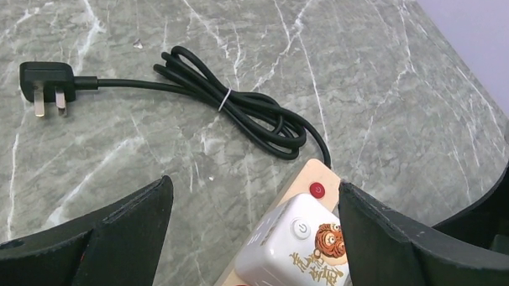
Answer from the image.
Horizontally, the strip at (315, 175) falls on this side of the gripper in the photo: right
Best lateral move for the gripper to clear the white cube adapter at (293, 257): left.
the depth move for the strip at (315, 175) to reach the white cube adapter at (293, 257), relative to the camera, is closer
